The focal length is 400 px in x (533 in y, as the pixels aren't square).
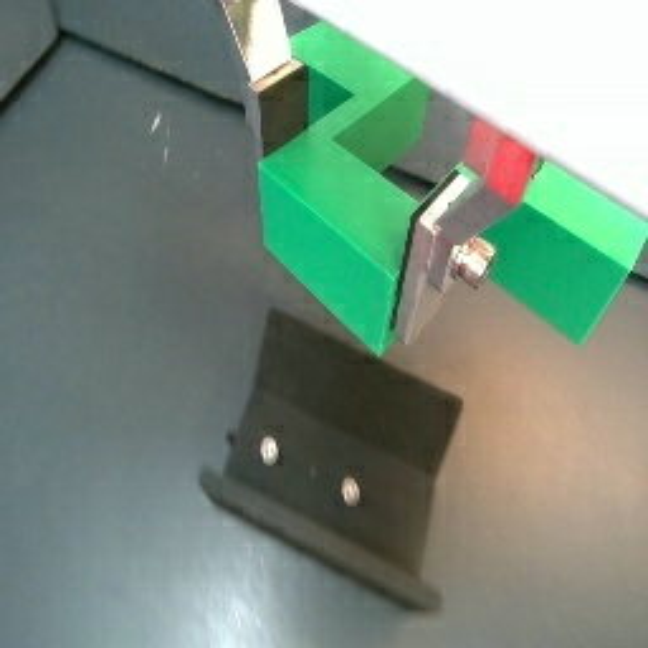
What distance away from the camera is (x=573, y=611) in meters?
0.224

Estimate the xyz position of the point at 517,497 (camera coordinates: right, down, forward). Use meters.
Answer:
(0.125, 0.080, 0.245)

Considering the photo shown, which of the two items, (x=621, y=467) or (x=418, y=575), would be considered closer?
(x=418, y=575)

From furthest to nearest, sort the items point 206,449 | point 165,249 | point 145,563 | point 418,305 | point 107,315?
point 165,249 > point 107,315 > point 206,449 > point 145,563 > point 418,305

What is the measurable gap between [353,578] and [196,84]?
32.4 centimetres

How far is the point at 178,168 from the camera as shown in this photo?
0.321 metres

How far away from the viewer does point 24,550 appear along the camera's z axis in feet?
0.704

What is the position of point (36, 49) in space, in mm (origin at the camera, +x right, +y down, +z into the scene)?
(-246, -184, 346)

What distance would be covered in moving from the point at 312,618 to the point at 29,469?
6.94 inches

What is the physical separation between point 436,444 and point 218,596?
0.138 metres

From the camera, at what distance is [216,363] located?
263mm

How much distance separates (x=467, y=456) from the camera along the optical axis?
0.826 feet

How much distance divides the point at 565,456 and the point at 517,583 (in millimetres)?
73

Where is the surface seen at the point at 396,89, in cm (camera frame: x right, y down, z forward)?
(3.7, -8.4, 18.5)

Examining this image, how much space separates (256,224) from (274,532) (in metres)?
0.171

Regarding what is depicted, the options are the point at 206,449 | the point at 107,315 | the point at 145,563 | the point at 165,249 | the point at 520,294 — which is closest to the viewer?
the point at 520,294

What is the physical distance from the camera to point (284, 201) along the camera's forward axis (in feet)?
0.489

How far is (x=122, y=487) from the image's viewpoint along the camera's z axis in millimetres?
230

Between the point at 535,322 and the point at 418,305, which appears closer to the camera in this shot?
the point at 418,305

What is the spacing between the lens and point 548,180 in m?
0.152

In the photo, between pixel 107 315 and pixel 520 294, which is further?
pixel 107 315

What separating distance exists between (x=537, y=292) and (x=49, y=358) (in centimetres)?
28.1

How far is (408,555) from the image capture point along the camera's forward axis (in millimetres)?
221
